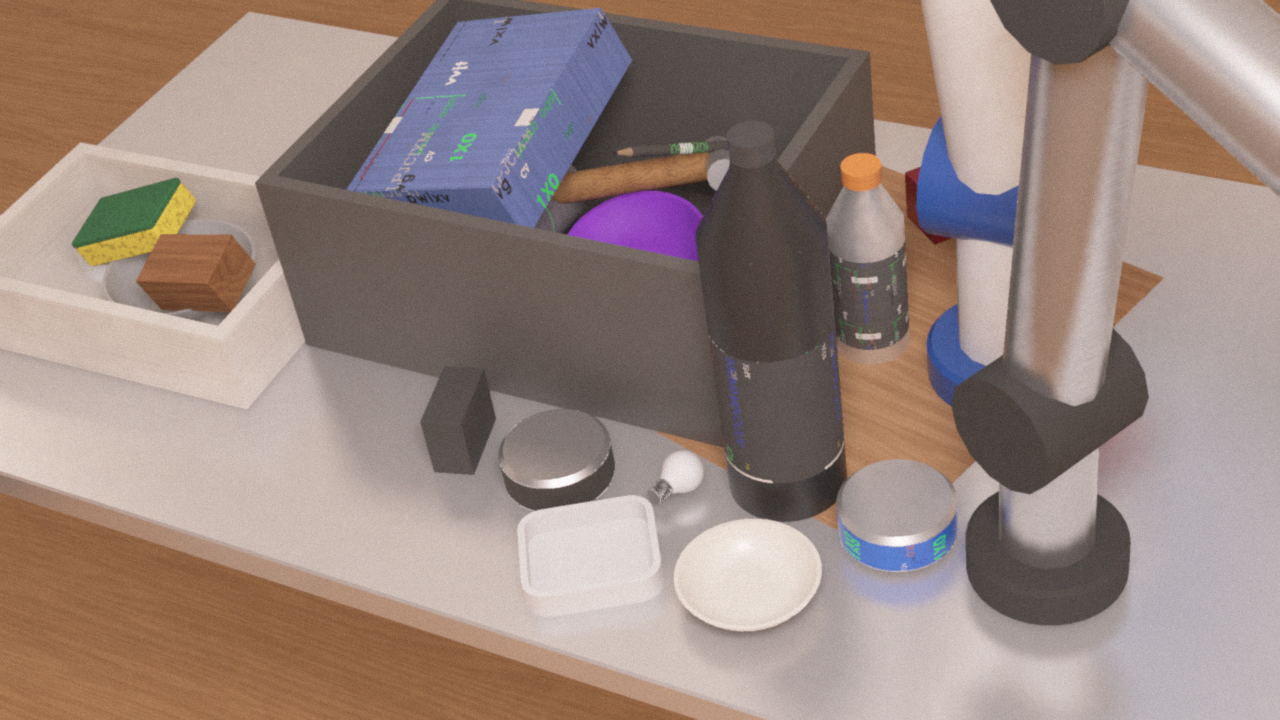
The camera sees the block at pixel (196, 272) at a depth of 5.2 feet.
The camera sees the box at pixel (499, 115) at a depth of 4.9 feet.
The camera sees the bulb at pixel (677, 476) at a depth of 4.6 feet.
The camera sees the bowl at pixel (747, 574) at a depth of 4.5 feet.
